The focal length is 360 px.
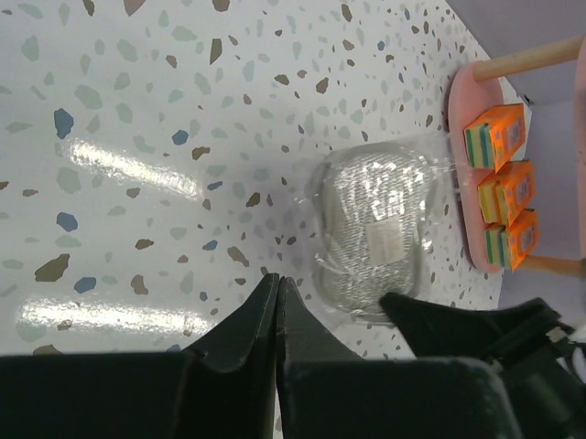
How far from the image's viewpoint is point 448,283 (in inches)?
25.03

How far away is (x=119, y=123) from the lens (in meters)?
0.286

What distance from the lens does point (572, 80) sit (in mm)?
746

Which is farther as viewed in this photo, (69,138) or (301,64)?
(301,64)

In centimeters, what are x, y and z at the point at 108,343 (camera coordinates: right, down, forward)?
(-15.7, 10.0, 29.2)

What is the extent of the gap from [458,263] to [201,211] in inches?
19.98

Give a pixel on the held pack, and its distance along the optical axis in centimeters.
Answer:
[380, 233], 30.6 centimeters

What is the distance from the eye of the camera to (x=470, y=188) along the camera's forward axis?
1.985ft

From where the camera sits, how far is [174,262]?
32.2 centimetres

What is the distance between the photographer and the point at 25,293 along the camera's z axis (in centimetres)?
25.5

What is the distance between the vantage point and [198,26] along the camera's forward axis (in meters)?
0.320

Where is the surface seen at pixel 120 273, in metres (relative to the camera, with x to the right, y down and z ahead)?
(-0.148, 0.042, 0.294)

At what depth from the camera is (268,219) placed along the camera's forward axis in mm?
384

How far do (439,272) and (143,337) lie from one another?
489 mm

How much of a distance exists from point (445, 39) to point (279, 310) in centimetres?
62.2

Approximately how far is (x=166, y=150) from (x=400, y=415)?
31.7 centimetres

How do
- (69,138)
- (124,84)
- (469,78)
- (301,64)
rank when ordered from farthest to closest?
1. (469,78)
2. (301,64)
3. (124,84)
4. (69,138)

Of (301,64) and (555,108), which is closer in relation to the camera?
(301,64)
